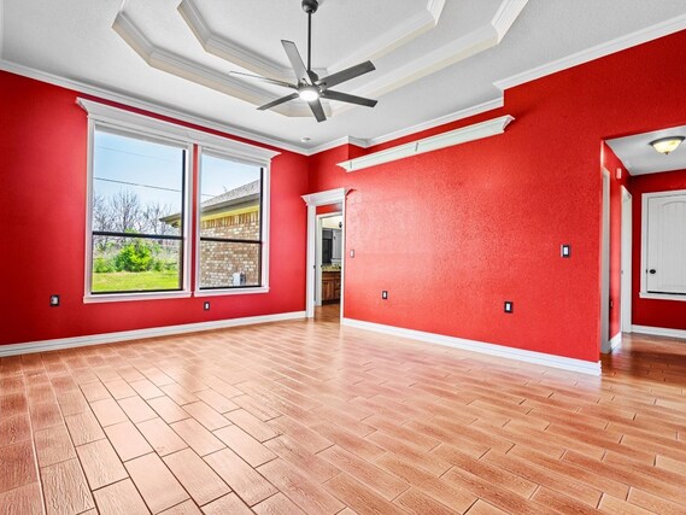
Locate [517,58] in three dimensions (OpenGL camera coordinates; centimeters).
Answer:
(172, 196, -350)

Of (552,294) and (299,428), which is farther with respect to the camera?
(552,294)

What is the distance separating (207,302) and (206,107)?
272cm

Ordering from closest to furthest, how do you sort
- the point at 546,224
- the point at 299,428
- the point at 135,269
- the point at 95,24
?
the point at 299,428 < the point at 95,24 < the point at 546,224 < the point at 135,269

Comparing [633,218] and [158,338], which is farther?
[633,218]

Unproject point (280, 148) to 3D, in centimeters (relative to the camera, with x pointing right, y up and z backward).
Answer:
(-110, 189, -610)

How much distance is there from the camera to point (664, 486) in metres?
1.73

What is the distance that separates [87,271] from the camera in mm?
4115

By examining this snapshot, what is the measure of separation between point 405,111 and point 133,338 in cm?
462

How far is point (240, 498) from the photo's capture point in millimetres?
1570

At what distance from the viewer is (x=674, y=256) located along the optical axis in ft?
17.8

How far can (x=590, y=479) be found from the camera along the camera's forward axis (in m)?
1.77

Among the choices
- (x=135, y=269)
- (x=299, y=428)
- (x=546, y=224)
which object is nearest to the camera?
(x=299, y=428)

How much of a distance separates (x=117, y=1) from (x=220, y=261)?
11.0ft

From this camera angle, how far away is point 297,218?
21.0ft

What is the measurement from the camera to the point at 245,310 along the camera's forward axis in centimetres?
566

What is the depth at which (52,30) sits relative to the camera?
3142mm

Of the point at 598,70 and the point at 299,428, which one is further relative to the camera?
the point at 598,70

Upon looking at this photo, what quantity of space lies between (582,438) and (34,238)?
17.2 feet

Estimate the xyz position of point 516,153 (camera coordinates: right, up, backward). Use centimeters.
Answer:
(192, 115, -395)

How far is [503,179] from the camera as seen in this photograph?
406cm

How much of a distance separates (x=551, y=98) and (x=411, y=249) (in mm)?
2345

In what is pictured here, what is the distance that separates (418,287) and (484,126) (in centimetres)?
218
